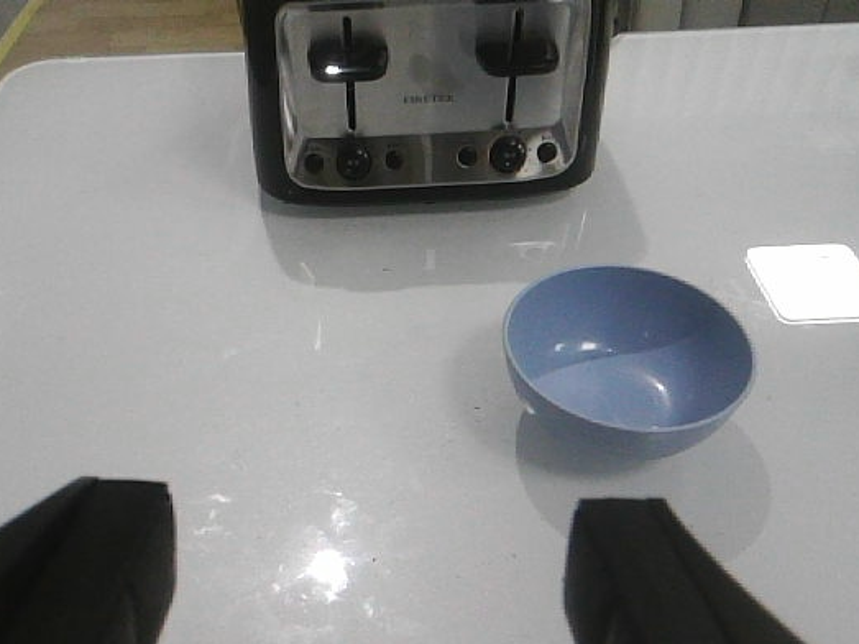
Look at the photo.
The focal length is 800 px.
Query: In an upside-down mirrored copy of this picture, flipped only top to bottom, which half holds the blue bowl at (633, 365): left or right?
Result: right
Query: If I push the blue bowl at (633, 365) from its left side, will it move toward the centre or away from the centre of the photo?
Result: away from the centre
